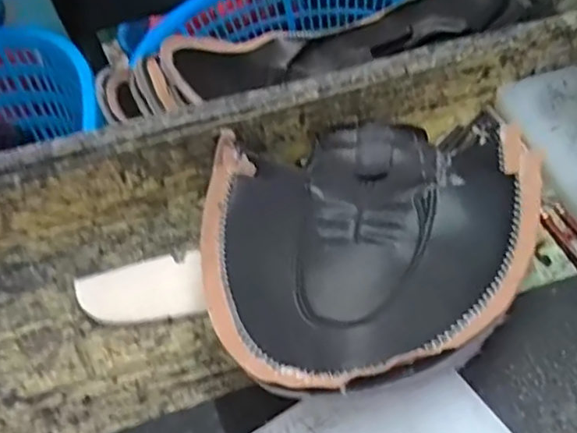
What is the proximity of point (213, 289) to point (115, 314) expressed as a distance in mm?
128

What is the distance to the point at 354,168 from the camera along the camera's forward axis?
46.3 cm

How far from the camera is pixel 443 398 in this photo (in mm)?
357

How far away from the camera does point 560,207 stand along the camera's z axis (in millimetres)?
504

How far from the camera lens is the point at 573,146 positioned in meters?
0.51

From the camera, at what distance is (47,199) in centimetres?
53.5

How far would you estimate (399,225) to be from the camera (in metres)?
0.41

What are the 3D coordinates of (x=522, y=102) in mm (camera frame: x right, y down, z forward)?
(209, -102, 538)

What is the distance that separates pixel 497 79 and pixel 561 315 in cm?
25.3

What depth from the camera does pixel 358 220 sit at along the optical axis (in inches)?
16.71

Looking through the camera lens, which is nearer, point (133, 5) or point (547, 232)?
point (547, 232)

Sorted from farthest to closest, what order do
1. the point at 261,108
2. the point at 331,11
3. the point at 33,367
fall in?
the point at 331,11 → the point at 261,108 → the point at 33,367

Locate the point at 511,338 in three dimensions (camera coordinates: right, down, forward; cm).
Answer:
(15.2, 8.3, 40.3)

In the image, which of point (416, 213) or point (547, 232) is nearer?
point (416, 213)

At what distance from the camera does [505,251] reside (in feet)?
1.28

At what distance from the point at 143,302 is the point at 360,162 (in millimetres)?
207

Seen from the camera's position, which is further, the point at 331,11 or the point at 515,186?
the point at 331,11

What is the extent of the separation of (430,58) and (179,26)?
0.53 meters

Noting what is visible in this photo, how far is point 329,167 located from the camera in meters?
0.47

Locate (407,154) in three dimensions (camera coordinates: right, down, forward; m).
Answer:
(0.092, -0.048, 0.468)

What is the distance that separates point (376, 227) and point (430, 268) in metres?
0.05

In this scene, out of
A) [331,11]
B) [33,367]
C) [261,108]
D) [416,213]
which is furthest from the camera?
[331,11]

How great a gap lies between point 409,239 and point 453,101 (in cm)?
22.9
